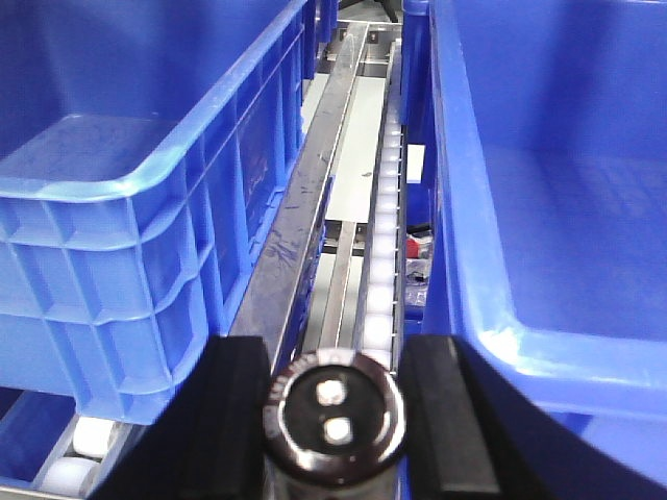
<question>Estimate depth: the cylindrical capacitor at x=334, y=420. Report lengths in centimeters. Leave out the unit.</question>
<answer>9</answer>
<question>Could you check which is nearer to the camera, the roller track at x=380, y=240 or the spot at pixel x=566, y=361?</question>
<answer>spot at pixel x=566, y=361</answer>
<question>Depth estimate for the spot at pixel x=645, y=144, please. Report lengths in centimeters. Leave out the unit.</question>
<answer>58</answer>
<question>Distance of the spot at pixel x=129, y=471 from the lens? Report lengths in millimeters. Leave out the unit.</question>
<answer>73</answer>
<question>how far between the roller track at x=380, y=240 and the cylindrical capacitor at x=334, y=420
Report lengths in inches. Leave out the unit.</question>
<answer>16</answer>
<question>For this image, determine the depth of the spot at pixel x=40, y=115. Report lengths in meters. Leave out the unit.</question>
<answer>0.60</answer>
